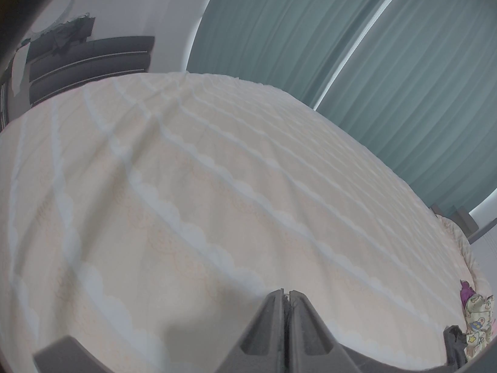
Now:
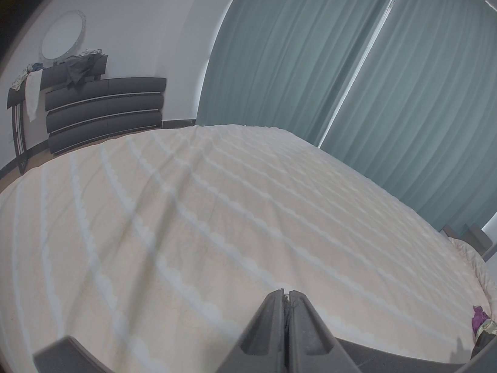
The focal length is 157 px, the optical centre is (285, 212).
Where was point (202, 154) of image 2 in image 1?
[192, 93]
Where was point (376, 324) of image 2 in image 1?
[382, 270]
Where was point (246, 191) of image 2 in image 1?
[240, 126]
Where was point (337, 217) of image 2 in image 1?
[336, 165]
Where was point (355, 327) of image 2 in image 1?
[363, 270]
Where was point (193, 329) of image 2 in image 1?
[166, 255]
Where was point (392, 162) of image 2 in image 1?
[387, 134]
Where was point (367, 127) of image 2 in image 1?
[365, 95]
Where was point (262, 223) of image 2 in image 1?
[257, 153]
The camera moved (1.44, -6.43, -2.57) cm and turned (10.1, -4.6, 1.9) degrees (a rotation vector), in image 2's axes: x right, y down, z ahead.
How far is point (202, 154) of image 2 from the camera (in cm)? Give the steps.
Same point in image 1: (192, 93)
Lens distortion: too large to triangulate
Estimated depth ≈ 36.1 cm
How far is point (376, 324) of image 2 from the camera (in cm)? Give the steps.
Same point in image 1: (382, 270)
Lens distortion: too large to triangulate
Estimated depth ≈ 18.9 cm
